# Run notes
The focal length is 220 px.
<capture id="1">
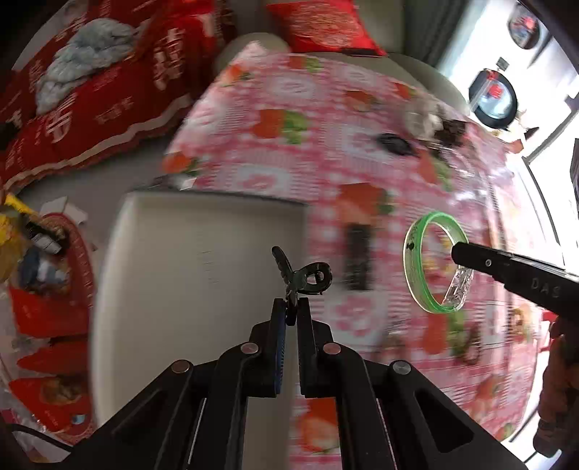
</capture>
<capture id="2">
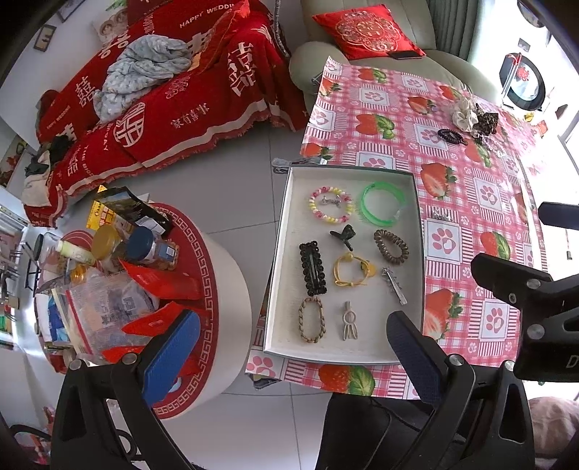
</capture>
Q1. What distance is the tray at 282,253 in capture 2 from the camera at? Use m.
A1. 0.340

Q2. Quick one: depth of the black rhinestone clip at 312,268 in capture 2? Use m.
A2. 0.318

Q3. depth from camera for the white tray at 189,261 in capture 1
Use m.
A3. 0.212

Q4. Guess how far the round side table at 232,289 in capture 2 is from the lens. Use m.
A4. 0.664

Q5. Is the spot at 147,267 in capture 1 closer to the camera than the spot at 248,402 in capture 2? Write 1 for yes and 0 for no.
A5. 1

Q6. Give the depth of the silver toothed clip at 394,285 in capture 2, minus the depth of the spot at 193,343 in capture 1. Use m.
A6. 0.105

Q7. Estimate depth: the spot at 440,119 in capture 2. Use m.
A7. 0.388

